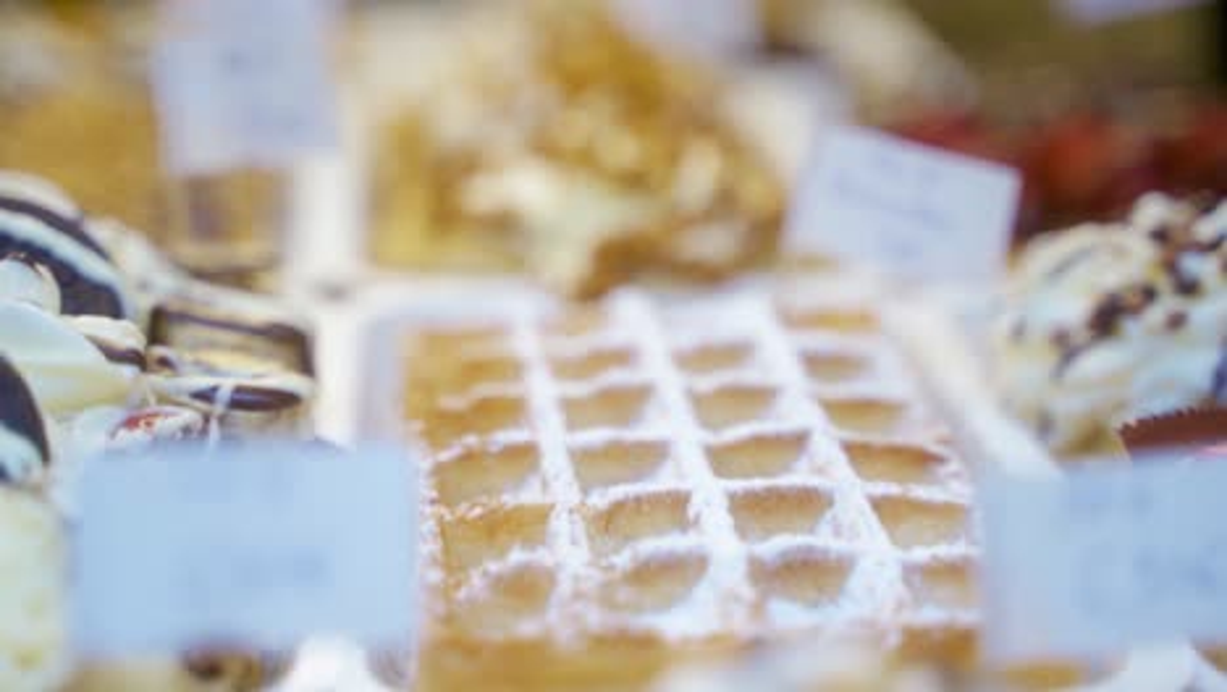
**Say the depth of the white price tag at (245, 549).**
48.9 centimeters

**wondering how long the white price tag at (245, 549) is**
7.4 centimeters

